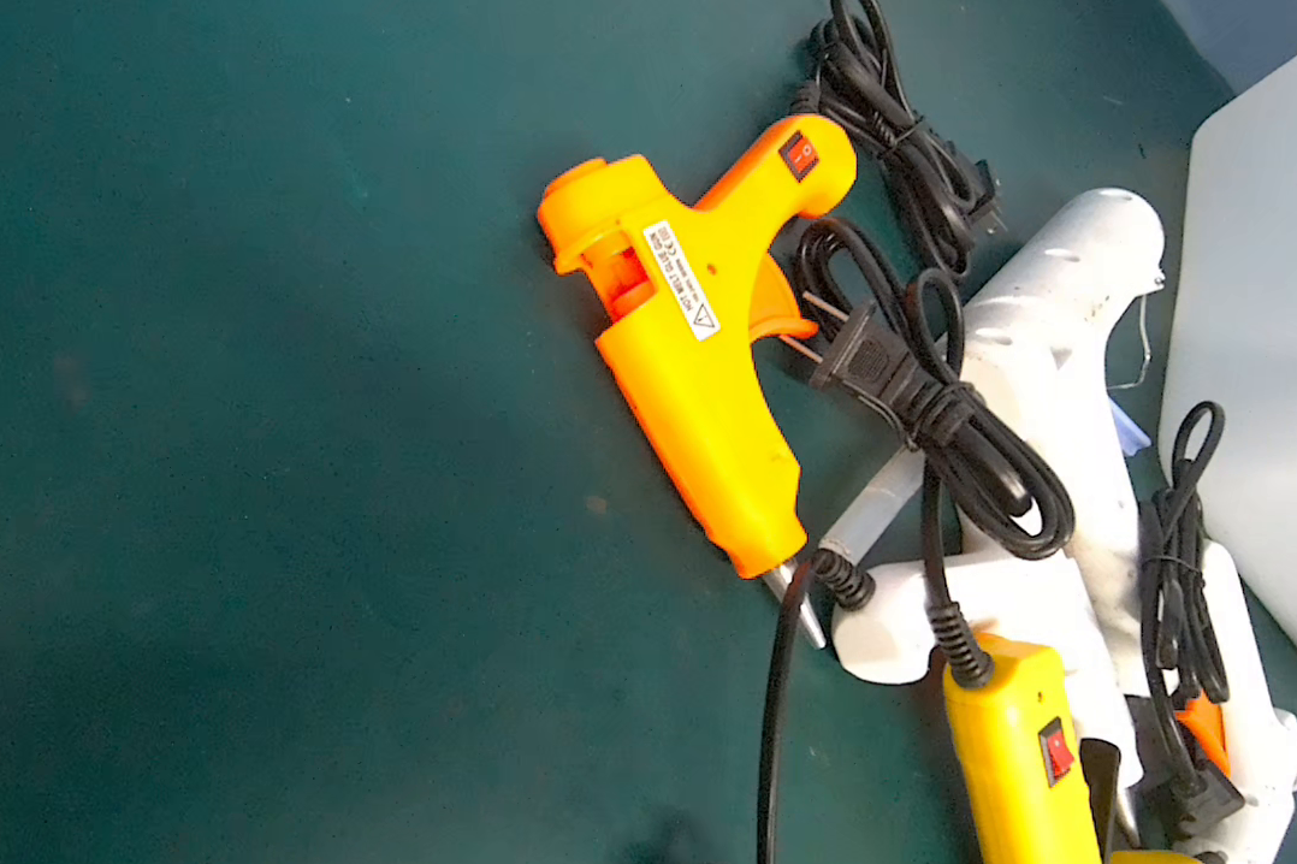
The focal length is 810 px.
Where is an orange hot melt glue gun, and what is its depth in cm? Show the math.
Pixel: (691, 286)
Edges: (700, 202), (780, 566)
Span in pixels = √((780 - 700)² + (566 - 202)²) = 373 px
Actual span ≈ 8.2 cm
Distance from the camera = focal length × actual span / span in pixels = 810 × 8.2 / 373 = 17.8 cm
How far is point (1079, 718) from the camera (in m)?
0.24
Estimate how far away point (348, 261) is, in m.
0.17
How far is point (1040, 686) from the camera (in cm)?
20.1
